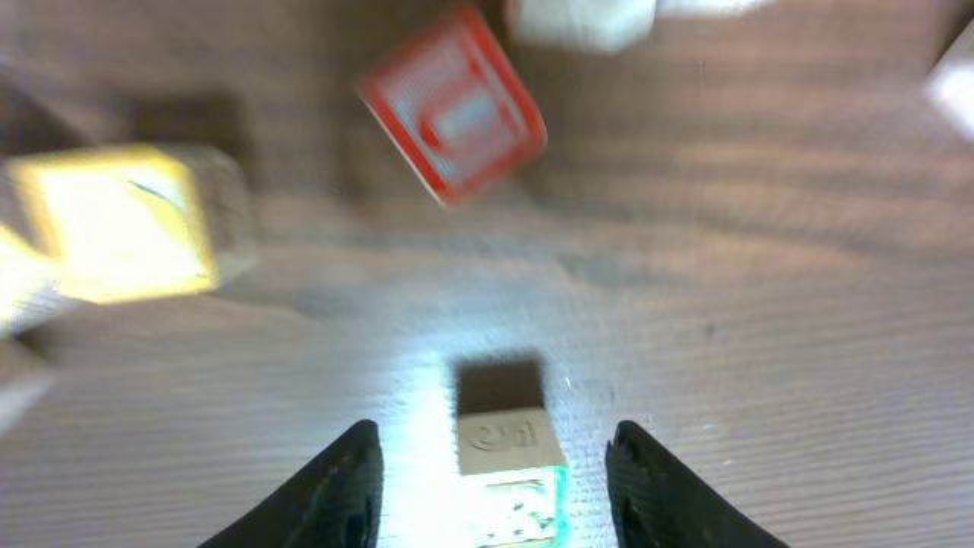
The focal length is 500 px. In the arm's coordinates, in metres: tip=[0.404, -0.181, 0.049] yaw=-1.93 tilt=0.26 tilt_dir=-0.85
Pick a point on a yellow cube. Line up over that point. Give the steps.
Yellow cube: pixel (137, 206)
Where the gripper would land: (464, 340)
Gap right in the picture ~ -0.072 m
Gap up in the picture ~ 0.044 m
Picture right, in the arm's axes = (cos(yaw), sin(yaw)) = (cos(-1.93), sin(-1.93)) = (-0.352, -0.936)
Picture up, in the arm's axes = (-sin(yaw), cos(yaw)) = (0.936, -0.352)
Move = gap right * picture right + gap up * picture up = -0.072 * (-0.352, -0.936) + 0.044 * (0.936, -0.352) = (0.067, 0.052) m
Target = tip + move = (0.404, -0.181) + (0.067, 0.052) = (0.471, -0.129) m
Distance to move = sqrt(0.067**2 + 0.052**2) = 0.085 m
Lined up already (within 0.02 m)? 0.085 >= 0.02, so no
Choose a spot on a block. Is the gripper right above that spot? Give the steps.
Block: pixel (512, 457)
Where the gripper would land: (464, 340)
Gap right in the picture ~ 0.012 m
Gap up in the picture ~ -0.026 m
Picture right, in the arm's axes = (cos(yaw), sin(yaw)) = (cos(-1.93), sin(-1.93)) = (-0.352, -0.936)
Picture up, in the arm's axes = (-sin(yaw), cos(yaw)) = (0.936, -0.352)
Move = gap right * picture right + gap up * picture up = 0.012 * (-0.352, -0.936) + (-0.026) * (0.936, -0.352) = (-0.029, -0.002) m
Target = tip + move = (0.404, -0.181) + (-0.029, -0.002) = (0.375, -0.183) m
Distance to move = sqrt((-0.029)**2 + (-0.002)**2) = 0.029 m
Lined up (within 0.02 m)? 0.029 >= 0.02, so no
